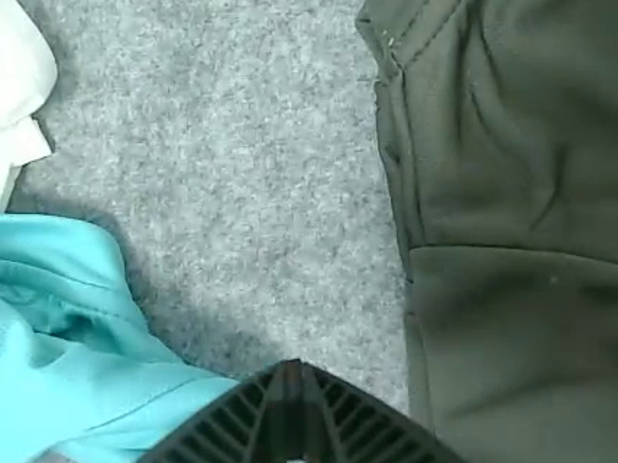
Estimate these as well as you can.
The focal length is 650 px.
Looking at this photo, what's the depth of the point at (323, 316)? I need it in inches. 7.7 in.
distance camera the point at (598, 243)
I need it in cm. 18.3 cm.
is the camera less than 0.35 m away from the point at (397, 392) Yes.
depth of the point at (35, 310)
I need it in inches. 8.1 in.
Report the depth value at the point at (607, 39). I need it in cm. 18.5 cm.
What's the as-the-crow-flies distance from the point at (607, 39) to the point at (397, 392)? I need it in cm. 11.8 cm.
